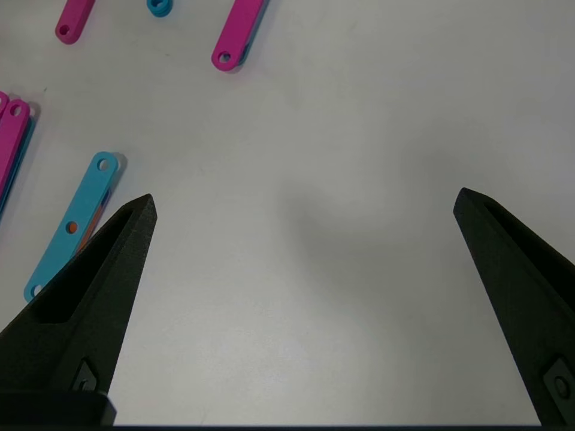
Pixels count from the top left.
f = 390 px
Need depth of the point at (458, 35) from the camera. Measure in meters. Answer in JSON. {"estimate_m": 0.274}
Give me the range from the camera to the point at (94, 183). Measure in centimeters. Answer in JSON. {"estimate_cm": 27.4}
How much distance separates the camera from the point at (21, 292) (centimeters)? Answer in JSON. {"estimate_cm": 28.0}
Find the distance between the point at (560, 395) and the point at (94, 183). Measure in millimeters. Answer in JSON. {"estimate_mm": 280}
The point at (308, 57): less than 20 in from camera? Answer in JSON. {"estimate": true}
